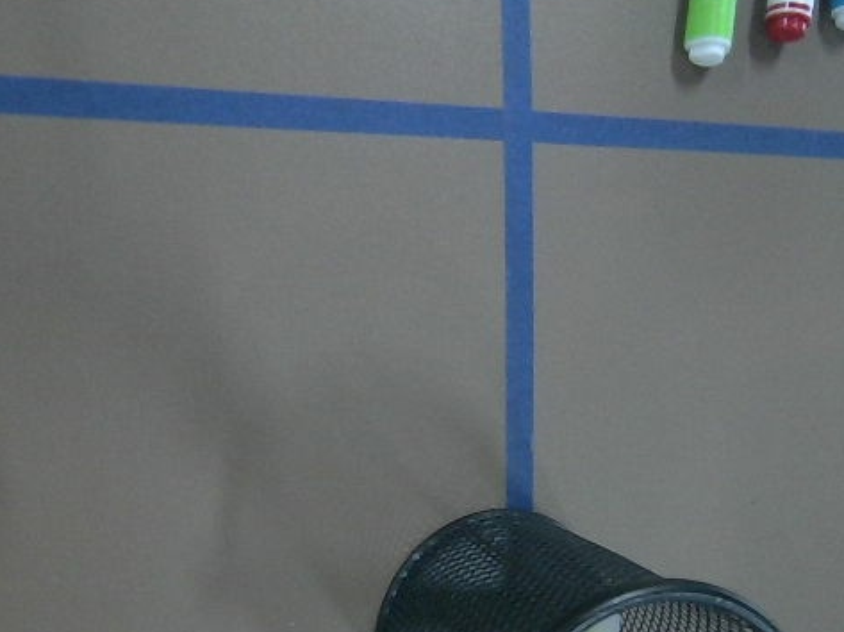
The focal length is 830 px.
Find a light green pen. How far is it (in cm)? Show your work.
Position in the image: (711, 13)
Endpoints: (687, 16), (734, 22)
Size in the image = sqrt((734 - 687)^2 + (22 - 16)^2) = 47 px
Real size ≈ 1.6 cm
Distance = focal length * real size / size in the image = 830 * 1.6 / 47 = 28.3 cm
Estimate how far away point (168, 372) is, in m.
0.24
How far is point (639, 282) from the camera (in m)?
0.28
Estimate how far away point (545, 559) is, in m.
0.23
